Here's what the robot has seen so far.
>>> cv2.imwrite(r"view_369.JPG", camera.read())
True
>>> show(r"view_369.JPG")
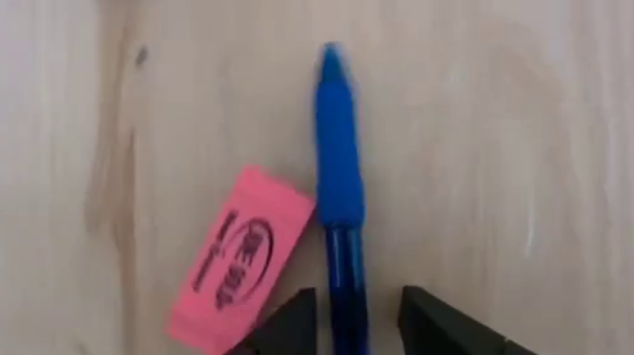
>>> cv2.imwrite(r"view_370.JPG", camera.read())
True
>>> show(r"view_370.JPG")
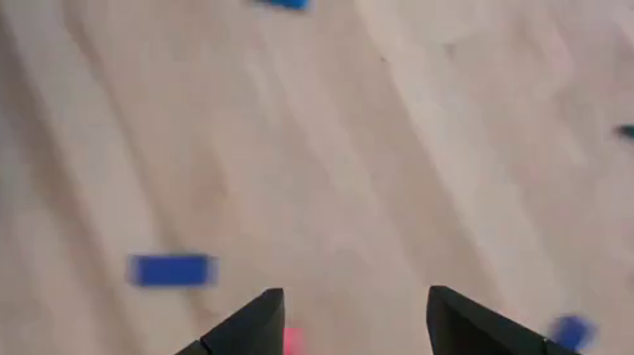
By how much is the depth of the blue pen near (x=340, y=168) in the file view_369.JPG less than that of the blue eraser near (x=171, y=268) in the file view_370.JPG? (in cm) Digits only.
18.9
